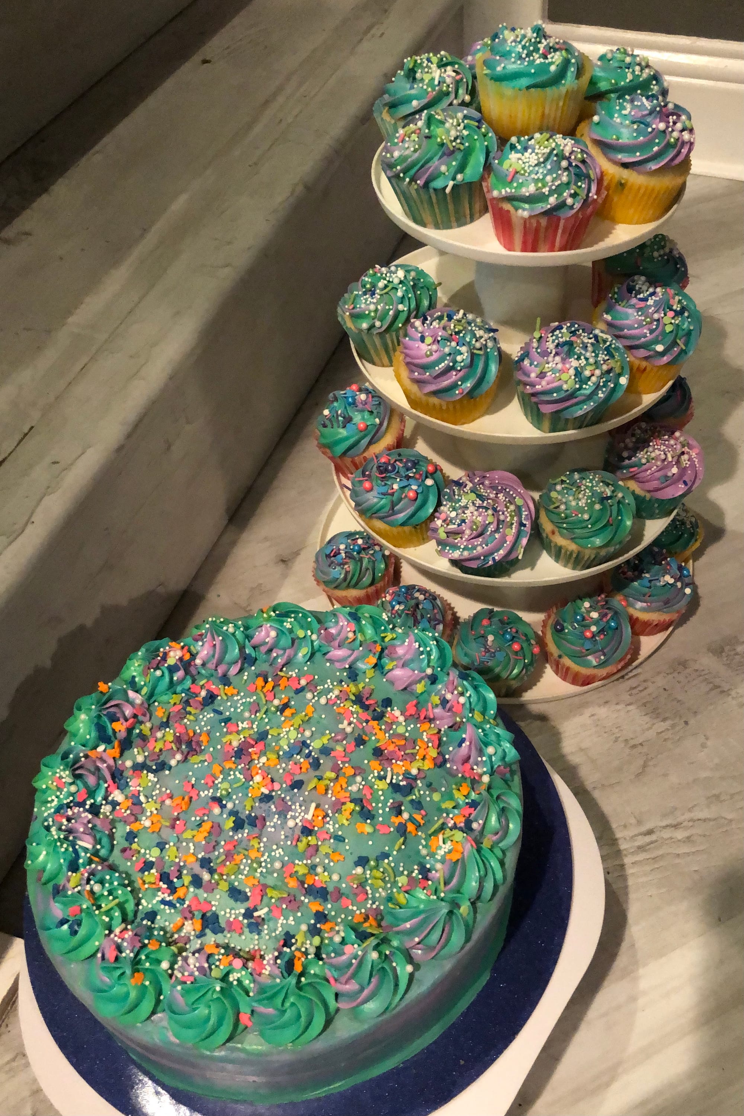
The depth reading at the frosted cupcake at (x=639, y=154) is 0.77 m.
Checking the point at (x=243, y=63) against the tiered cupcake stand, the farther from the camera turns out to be the point at (x=243, y=63).
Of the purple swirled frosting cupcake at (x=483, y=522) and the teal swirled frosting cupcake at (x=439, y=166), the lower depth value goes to the teal swirled frosting cupcake.
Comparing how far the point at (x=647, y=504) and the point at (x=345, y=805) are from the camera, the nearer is the point at (x=345, y=805).
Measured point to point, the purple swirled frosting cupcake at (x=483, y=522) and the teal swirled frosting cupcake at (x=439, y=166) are 0.24 m apart.
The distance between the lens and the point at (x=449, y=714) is 0.79 m.
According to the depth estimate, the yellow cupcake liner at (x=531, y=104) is 0.77 m from the camera.
